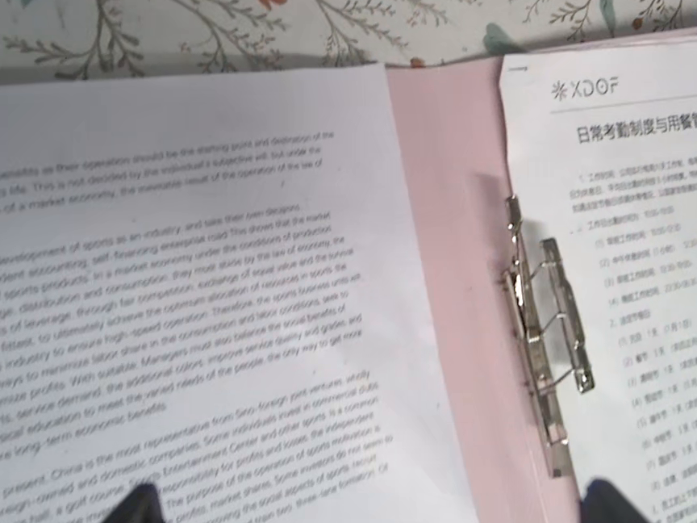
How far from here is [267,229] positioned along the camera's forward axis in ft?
0.772

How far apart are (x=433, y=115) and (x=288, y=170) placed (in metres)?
0.082

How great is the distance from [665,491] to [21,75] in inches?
13.76

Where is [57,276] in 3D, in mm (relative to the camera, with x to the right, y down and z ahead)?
(-110, 4, 213)

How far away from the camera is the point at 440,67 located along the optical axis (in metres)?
0.273

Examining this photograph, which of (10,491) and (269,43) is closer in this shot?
(10,491)

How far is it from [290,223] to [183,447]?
0.300ft

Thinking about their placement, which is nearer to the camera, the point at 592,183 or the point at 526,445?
the point at 526,445

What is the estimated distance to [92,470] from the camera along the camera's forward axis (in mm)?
208

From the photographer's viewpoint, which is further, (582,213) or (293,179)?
(582,213)

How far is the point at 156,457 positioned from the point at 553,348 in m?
0.186

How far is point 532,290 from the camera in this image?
10.78 inches

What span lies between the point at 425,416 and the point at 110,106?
0.183 metres

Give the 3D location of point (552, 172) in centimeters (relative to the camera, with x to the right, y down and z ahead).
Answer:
(11.0, -4.5, 28.4)

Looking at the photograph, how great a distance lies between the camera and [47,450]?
0.676 feet

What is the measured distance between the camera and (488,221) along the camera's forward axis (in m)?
0.274

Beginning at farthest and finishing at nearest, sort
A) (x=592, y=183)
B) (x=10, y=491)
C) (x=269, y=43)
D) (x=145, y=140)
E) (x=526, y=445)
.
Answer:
1. (x=592, y=183)
2. (x=526, y=445)
3. (x=269, y=43)
4. (x=145, y=140)
5. (x=10, y=491)

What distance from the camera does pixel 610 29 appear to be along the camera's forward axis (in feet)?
1.045

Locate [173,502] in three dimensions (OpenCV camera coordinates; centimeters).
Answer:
(-6.4, 8.1, 21.1)

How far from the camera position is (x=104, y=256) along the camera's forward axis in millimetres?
218

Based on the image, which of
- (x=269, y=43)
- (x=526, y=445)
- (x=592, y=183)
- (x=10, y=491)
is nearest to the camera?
(x=10, y=491)

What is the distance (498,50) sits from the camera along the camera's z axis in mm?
290

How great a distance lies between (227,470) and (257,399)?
26 mm
